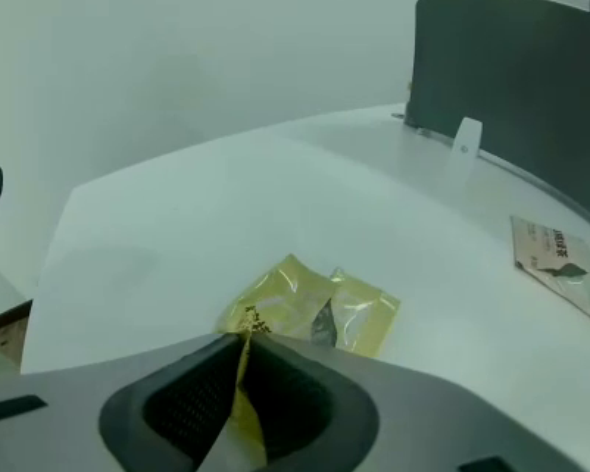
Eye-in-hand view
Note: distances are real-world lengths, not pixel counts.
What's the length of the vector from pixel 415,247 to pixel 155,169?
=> 13.5 inches or so.
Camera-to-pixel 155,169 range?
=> It's about 11.2 inches away.
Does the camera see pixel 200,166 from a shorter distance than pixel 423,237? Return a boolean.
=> false
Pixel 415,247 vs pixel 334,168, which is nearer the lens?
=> It looks like pixel 415,247 is nearer.
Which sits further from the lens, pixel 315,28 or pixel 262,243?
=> I think pixel 315,28.
